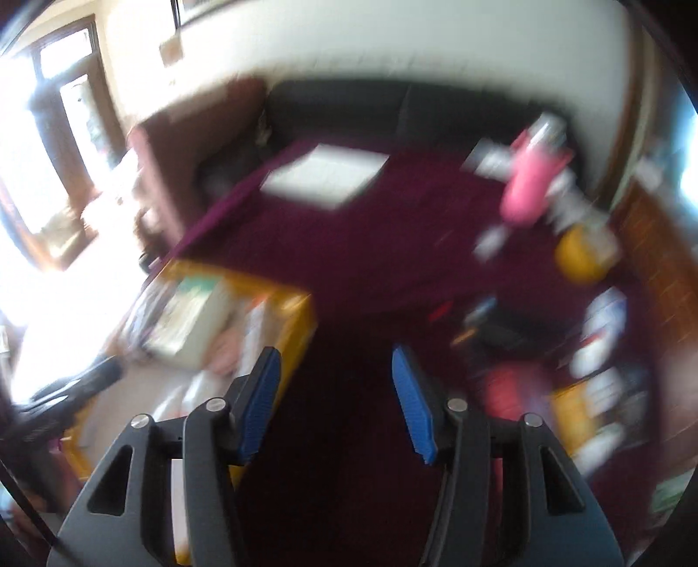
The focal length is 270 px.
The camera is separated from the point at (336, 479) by 19.6 cm.
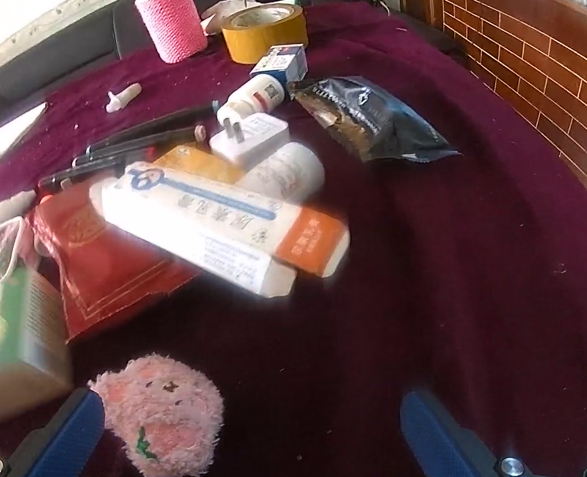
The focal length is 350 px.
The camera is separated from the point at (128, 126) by 35.0 cm.
